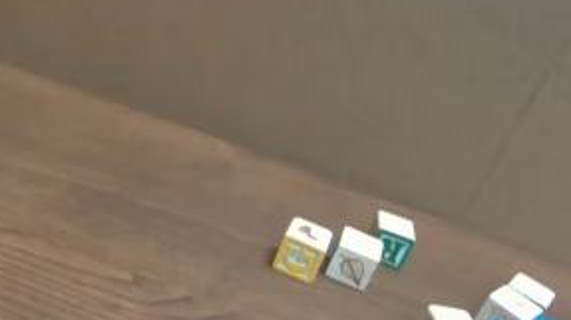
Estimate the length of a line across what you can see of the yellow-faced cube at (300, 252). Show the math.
Real span: about 3.9 cm
Edge pixels: (292, 274), (313, 223)
Apparent span = sqrt((313 - 292)^2 + (274 - 223)^2) = 55 px
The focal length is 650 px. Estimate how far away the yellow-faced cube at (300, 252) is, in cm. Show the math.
Distance from the camera = focal length * real span / apparent span = 650 * 3.9 / 55 = 46.1 cm
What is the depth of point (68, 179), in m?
0.487
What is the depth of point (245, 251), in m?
0.470
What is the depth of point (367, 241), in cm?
46.5
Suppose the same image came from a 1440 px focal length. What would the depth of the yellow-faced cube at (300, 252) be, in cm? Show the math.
Distance from the camera = focal length * real span / apparent span = 1440 * 3.9 / 55 = 102.1 cm
